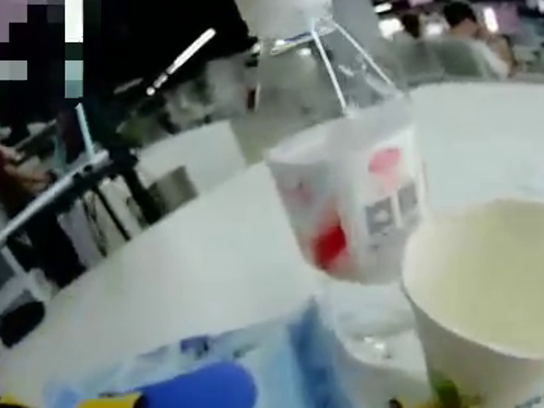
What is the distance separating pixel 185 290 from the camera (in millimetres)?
281

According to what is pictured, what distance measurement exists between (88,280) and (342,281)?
0.43 m

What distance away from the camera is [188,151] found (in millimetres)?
1910

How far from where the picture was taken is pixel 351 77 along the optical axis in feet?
0.31

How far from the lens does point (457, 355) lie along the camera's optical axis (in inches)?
2.34

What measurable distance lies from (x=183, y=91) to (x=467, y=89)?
188.39 inches

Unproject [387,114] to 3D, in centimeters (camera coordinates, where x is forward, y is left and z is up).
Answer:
(9.7, -3.7, 3.0)

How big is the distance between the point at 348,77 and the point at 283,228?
0.767 ft

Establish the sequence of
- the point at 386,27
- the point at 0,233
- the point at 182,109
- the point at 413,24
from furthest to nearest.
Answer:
1. the point at 182,109
2. the point at 386,27
3. the point at 413,24
4. the point at 0,233

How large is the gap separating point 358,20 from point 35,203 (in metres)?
5.02

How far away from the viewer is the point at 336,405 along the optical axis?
0.349 feet

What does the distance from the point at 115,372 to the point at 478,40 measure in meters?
2.27

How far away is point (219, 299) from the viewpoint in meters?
0.25

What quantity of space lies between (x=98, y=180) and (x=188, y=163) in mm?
1390

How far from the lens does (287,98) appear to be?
10.3 cm

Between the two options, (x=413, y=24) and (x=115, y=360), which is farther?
(x=413, y=24)

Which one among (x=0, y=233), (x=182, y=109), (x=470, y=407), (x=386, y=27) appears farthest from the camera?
(x=182, y=109)

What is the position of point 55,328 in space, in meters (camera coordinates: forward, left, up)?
(0.314, 0.277, -0.146)

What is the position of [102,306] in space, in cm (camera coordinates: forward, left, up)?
(31.8, 19.7, -11.1)

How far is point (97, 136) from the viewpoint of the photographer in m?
0.49

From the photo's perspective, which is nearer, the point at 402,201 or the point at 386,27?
the point at 402,201

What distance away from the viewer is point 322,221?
0.358ft

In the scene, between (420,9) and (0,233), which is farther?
(420,9)
